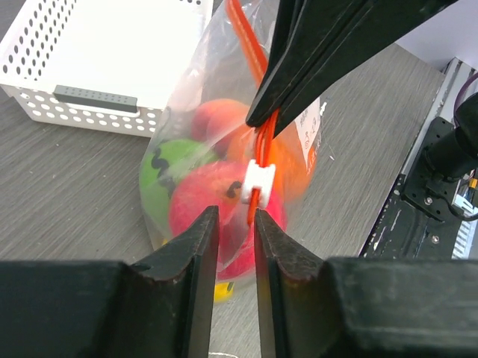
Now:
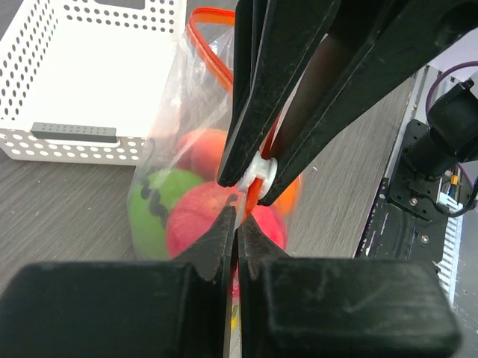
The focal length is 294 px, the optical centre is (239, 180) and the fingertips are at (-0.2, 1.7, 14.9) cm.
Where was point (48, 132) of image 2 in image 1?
[70, 96]
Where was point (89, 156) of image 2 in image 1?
[107, 124]
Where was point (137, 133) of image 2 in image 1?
[157, 104]
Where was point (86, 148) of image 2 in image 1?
[105, 115]
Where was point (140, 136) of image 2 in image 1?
[160, 108]
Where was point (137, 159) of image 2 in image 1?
[154, 131]
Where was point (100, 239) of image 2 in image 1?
[113, 206]
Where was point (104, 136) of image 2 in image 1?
[124, 104]
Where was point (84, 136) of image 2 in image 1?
[105, 103]
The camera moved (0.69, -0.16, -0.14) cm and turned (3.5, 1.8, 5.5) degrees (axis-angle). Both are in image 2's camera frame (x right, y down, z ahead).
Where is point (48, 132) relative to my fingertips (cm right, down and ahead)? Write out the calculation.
In image 1: (70, 96)
Lens distortion: small
With the camera's turn undone = (70, 96) rotated by (-3.5, -1.8, -5.5) degrees = (53, 131)
Parallax in x = 53 - 48 = 5 px, too small to triangulate
Estimated depth ~ 28.7 cm
Right of the camera ~ -18.8 cm
Down from the camera ~ -4.8 cm
Offset = (right, down, depth) - fingertips = (-18.8, -4.8, 28.7) - (-0.2, 1.7, 14.9) = (-18.6, -6.5, 13.8) cm
Would the fingertips close on that exact spot? no
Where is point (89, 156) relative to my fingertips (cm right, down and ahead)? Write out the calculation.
In image 1: (107, 124)
Lens distortion: small
With the camera's turn undone = (107, 124) rotated by (-3.5, -1.8, -5.5) degrees = (93, 155)
Parallax in x = 93 - 89 = 4 px, too small to triangulate
Estimated depth ~ 34.8 cm
Right of the camera ~ -17.9 cm
Down from the camera ~ -2.9 cm
Offset = (right, down, depth) - fingertips = (-17.9, -2.9, 34.8) - (-0.2, 1.7, 14.9) = (-17.7, -4.6, 19.9) cm
Would the fingertips close on that exact spot? no
